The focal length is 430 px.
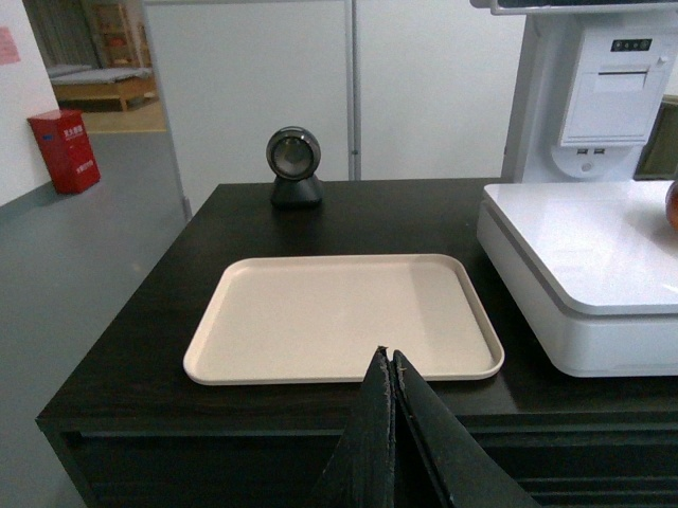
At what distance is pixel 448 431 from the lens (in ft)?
0.237

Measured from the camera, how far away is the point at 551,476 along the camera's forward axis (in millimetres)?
365

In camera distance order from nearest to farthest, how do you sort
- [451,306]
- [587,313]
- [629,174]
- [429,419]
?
1. [429,419]
2. [587,313]
3. [451,306]
4. [629,174]

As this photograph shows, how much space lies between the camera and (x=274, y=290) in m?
0.529

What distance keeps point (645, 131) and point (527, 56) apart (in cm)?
19.4

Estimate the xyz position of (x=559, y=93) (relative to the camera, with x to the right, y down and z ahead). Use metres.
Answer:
(0.287, -0.231, 0.577)

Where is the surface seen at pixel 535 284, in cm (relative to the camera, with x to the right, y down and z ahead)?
(17.8, 2.0, 40.5)

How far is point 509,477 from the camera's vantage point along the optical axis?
0.205ft

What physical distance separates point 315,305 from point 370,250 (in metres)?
0.149

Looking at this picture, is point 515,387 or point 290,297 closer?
point 515,387

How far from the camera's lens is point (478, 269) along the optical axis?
551mm

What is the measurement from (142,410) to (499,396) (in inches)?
12.20

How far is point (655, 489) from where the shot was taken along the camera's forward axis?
0.369m

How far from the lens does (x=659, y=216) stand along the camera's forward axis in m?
0.481

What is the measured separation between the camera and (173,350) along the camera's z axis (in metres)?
0.437

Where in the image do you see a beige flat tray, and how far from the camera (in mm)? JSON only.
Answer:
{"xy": [265, 361], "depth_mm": 419}

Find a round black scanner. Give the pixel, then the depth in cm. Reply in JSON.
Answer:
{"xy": [293, 164], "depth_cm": 73.0}

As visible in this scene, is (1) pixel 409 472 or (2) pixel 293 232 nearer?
(1) pixel 409 472
